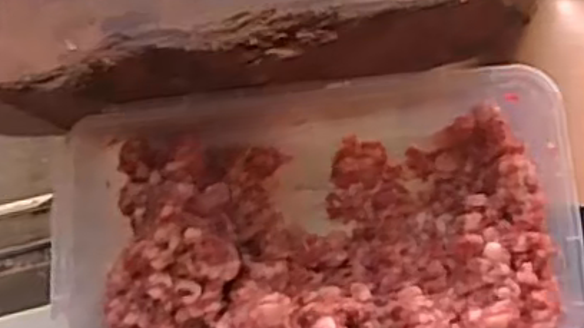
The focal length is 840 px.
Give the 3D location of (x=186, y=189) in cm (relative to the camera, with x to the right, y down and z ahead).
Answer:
(-5.4, 1.4, 44.6)

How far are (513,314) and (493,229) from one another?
1.97 inches

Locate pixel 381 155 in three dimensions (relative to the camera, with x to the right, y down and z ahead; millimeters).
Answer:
(53, -5, 498)

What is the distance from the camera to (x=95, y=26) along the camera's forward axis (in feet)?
1.28

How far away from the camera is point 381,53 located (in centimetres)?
42.8

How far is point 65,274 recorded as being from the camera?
0.42m

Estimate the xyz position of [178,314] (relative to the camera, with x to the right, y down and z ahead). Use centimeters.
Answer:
(-5.8, 7.8, 43.9)

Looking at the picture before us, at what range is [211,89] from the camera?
1.376 ft

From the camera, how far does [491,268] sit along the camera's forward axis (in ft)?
1.47

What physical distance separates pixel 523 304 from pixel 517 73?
12.4 cm

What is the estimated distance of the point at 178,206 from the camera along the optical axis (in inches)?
17.14

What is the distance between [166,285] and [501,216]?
0.599 feet

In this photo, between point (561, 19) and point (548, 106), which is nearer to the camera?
point (548, 106)

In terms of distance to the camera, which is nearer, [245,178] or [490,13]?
[490,13]

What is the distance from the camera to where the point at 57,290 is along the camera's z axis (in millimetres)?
416

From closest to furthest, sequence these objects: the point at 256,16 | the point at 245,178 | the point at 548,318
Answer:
1. the point at 256,16
2. the point at 548,318
3. the point at 245,178

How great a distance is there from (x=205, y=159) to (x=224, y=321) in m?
0.09

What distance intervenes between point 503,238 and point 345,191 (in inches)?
3.85

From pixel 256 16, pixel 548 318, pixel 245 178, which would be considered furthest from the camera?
pixel 245 178

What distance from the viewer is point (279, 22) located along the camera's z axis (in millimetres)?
391

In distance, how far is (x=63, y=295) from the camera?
417 millimetres

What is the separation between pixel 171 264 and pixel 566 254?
203 millimetres

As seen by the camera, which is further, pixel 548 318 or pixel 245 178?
pixel 245 178
